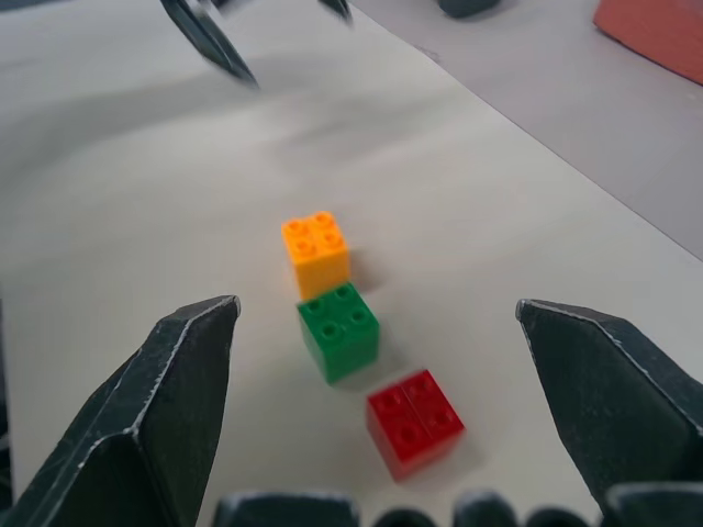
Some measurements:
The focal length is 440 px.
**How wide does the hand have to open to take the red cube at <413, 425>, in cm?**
3.6 cm or so.

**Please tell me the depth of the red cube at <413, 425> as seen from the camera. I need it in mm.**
176 mm or so.

